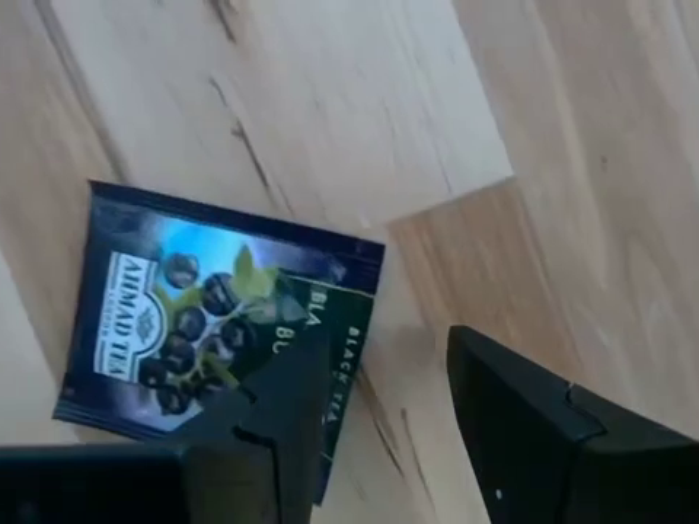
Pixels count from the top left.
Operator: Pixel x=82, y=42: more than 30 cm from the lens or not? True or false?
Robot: false
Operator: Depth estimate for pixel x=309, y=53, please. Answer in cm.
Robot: 11.5 cm
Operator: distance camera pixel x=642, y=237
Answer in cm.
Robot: 11.5 cm
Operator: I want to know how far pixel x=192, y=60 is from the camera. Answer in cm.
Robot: 11.8 cm
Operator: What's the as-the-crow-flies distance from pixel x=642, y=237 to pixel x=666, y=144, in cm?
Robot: 2.3 cm
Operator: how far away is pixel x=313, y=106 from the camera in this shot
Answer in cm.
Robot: 11.6 cm
